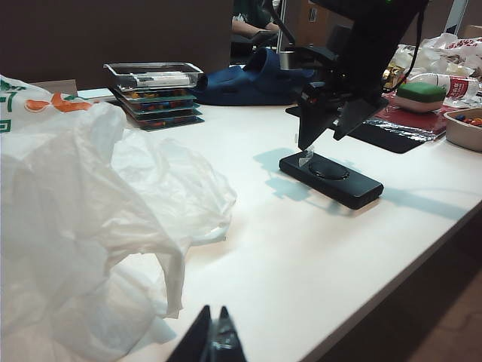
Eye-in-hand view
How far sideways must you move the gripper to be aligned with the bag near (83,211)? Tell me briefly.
8.8 centimeters to the left, more or less.
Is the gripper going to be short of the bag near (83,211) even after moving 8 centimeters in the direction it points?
yes
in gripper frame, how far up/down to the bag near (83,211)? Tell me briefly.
It's 3.4 centimeters down in the gripper's frame.
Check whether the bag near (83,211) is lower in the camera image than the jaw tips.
No.
